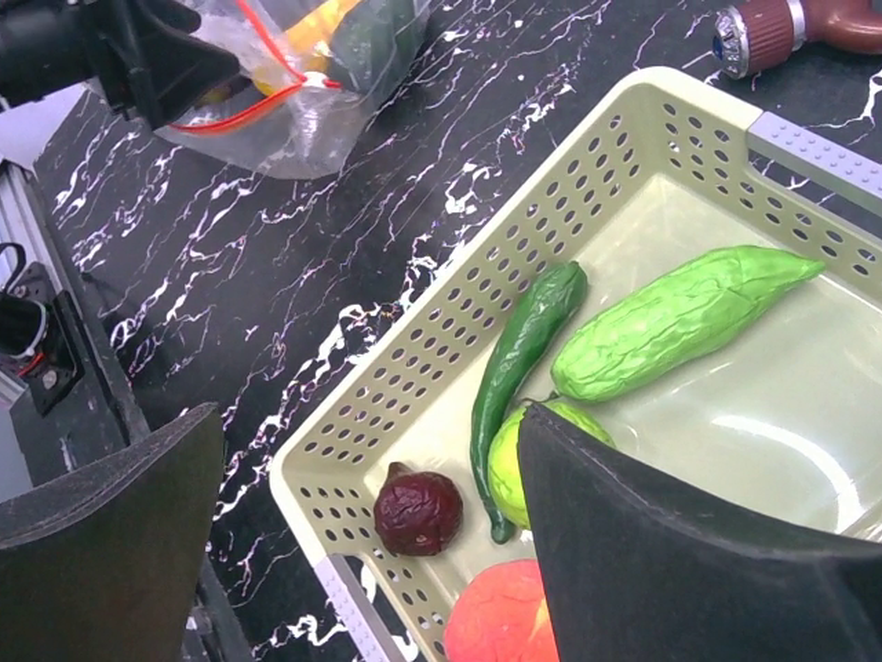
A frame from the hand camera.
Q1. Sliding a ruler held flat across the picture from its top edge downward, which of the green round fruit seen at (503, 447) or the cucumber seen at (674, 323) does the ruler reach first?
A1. The cucumber

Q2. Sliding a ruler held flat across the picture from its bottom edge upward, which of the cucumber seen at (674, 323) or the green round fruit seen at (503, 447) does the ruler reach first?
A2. The green round fruit

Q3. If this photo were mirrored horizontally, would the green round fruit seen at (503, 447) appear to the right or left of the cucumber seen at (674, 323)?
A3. Right

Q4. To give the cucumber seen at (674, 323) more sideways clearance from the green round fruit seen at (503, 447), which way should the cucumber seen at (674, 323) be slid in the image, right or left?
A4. Right

